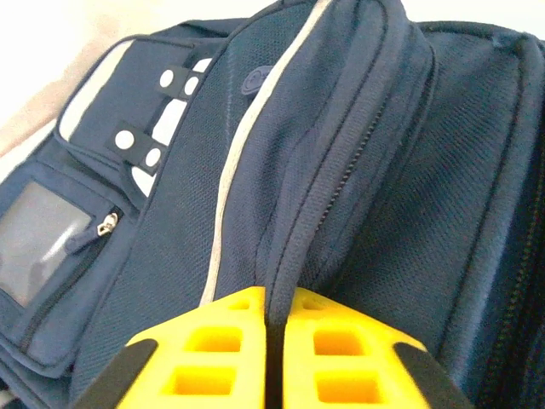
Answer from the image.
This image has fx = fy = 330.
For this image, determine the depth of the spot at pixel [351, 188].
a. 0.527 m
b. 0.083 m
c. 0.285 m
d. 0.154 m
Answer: b
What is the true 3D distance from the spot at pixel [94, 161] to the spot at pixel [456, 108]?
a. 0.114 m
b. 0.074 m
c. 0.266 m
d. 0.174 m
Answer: c
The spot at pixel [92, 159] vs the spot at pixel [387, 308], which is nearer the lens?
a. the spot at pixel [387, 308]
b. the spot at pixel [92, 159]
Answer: a
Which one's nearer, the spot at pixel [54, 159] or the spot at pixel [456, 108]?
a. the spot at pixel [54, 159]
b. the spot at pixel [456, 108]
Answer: b
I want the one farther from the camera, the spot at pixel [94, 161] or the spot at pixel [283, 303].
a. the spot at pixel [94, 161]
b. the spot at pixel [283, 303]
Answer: a
